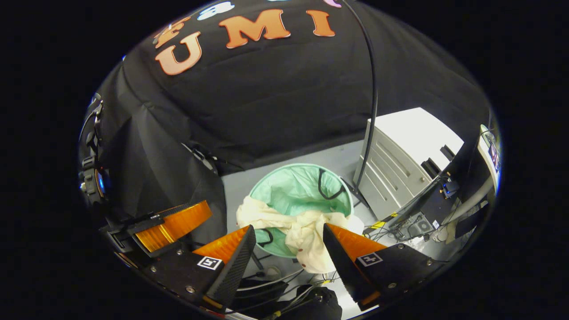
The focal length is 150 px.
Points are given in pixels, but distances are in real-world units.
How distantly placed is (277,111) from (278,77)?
10.19 inches

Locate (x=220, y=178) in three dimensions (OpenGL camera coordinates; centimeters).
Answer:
(-56.3, -14.8, -114.4)

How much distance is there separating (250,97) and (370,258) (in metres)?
0.911

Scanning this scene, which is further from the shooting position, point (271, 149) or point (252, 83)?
point (271, 149)

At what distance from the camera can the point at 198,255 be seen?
0.068m

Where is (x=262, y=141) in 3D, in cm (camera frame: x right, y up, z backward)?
(-16.5, 18.3, -103.0)

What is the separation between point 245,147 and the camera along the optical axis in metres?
1.043

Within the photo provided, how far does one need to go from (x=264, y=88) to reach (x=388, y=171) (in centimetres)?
83.8

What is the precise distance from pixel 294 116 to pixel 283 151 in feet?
1.153

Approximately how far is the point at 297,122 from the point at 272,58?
519 mm

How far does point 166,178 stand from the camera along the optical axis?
0.619 meters

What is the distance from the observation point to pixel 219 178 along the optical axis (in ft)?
3.687

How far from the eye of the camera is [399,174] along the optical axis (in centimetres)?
45.7

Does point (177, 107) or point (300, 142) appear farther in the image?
point (300, 142)

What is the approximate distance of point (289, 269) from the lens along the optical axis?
624 mm

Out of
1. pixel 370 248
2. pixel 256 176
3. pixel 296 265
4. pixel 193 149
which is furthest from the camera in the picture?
pixel 256 176

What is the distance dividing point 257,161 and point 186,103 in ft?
2.456

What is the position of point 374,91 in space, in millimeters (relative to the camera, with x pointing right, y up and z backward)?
(313, 284, -363)

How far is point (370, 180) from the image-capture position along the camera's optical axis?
0.711 meters

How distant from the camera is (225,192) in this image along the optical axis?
3.670 ft

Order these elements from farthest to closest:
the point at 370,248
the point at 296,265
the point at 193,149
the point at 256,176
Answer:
the point at 256,176 > the point at 193,149 > the point at 296,265 > the point at 370,248

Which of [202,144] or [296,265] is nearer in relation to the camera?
[296,265]

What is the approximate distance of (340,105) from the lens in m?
0.890
